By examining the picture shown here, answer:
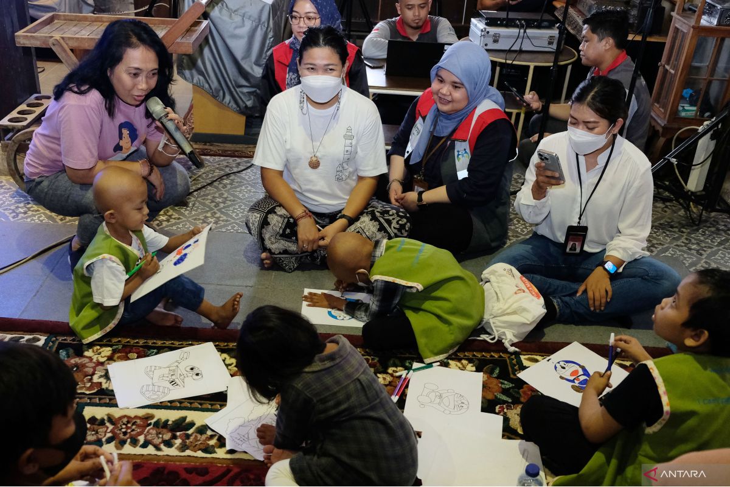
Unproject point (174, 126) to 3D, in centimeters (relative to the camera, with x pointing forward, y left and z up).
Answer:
(304, 83, 51)

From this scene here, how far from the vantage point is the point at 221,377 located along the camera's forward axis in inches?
98.3

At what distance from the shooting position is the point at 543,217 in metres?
3.02

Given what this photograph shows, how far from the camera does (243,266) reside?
329cm

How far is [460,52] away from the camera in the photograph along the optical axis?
3088 mm

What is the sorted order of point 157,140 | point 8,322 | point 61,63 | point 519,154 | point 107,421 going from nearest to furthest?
point 107,421, point 8,322, point 157,140, point 519,154, point 61,63

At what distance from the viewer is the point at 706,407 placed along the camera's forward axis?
1.79 m

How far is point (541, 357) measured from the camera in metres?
2.71

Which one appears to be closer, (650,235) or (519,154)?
(650,235)

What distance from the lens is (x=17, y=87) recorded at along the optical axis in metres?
4.36

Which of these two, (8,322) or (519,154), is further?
(519,154)

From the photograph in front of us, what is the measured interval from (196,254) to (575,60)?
3.58 m

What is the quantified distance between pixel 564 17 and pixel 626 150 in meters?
0.85

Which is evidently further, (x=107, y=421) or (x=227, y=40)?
(x=227, y=40)

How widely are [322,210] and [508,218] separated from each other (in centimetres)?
100

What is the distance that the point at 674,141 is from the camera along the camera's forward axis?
4.23 meters

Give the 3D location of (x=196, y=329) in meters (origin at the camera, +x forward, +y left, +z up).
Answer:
(2.74, 0.67, -0.34)

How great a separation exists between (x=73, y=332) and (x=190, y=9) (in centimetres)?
222

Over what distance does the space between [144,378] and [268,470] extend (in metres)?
0.70

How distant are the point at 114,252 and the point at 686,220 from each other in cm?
309

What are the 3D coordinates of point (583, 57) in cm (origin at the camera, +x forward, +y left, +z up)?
(380, -120, 102)

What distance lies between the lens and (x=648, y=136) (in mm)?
4578

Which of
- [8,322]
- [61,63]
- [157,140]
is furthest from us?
[61,63]
